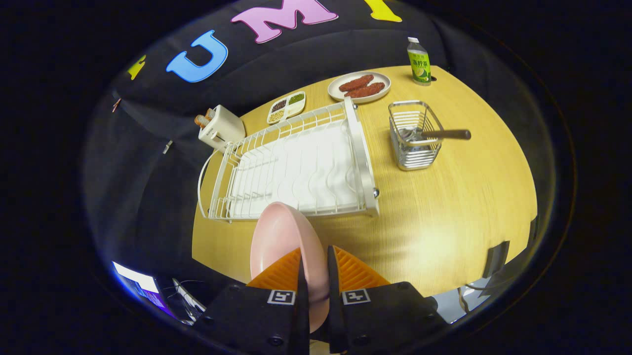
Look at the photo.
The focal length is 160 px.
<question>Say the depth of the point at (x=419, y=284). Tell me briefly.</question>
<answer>Around 17.6 centimeters.</answer>
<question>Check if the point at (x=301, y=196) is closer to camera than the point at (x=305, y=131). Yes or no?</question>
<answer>Yes</answer>
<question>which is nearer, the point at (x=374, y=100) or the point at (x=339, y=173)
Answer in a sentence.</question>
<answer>Pretty sure it's the point at (x=339, y=173).</answer>
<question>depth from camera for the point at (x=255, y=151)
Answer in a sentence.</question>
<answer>I'd say 47.1 centimeters.</answer>
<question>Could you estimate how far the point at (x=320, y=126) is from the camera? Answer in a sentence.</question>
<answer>It's roughly 38.8 centimeters from the lens.</answer>
